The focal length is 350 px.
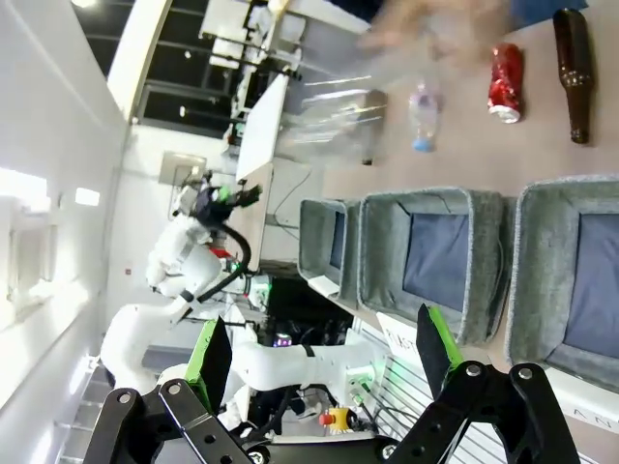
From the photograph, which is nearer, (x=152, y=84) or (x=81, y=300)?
(x=81, y=300)

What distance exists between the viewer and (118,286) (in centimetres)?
524.6

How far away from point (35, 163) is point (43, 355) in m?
1.759

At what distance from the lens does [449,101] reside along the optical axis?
24.28 inches

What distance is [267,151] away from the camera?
6.568 ft

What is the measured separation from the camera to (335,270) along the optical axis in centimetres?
97.5

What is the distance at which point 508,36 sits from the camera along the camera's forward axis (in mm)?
469

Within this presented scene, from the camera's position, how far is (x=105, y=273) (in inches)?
203.44

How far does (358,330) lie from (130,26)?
5698mm

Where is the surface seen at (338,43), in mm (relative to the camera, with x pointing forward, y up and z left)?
(3366, 2100, -315)

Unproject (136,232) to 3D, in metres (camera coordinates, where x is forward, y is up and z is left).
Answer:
(5.286, 0.120, 2.804)

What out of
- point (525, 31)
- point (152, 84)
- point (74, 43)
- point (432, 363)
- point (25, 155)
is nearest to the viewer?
point (432, 363)

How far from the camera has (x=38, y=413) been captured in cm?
224.1

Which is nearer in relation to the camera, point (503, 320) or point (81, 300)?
point (503, 320)

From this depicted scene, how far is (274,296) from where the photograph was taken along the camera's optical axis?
1964mm

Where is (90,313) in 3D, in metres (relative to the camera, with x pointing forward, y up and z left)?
(4.222, -1.033, 3.066)

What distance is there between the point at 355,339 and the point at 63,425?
3489mm

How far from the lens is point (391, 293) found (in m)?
0.691

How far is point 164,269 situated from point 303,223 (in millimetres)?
404

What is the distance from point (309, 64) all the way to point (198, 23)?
97.79 inches

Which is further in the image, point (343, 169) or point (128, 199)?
point (128, 199)

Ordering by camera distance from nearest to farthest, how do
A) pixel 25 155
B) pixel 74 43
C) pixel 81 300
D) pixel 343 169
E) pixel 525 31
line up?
pixel 525 31 → pixel 343 169 → pixel 25 155 → pixel 74 43 → pixel 81 300

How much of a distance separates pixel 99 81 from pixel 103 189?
5.351 feet
